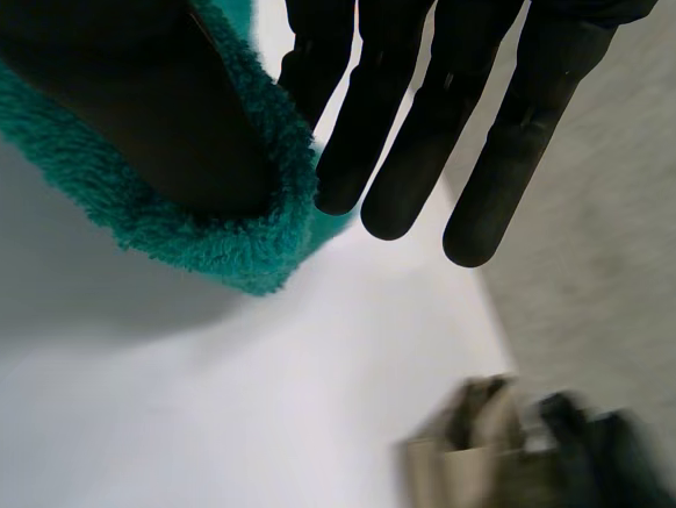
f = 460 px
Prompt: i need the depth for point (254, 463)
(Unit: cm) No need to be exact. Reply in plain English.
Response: 20cm from the camera.

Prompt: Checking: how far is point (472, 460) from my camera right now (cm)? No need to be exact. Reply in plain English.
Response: Point (472, 460) sits about 27cm away.

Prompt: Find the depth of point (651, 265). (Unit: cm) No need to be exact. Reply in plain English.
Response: Estimated at 56cm.

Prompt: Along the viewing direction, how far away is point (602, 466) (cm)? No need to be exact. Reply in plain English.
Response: It's about 28cm away.

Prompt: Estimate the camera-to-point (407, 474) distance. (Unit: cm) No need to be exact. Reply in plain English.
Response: It's about 30cm away.

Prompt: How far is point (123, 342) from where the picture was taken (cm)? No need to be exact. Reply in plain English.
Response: 17cm, roughly.

